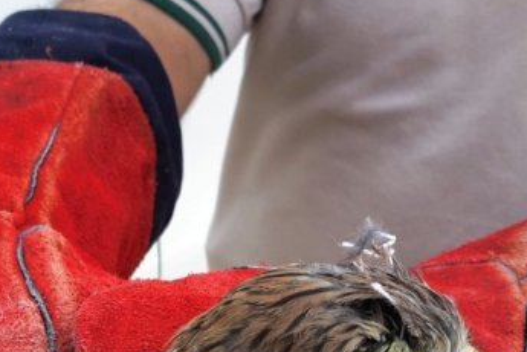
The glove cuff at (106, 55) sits 79 centimeters from the camera.
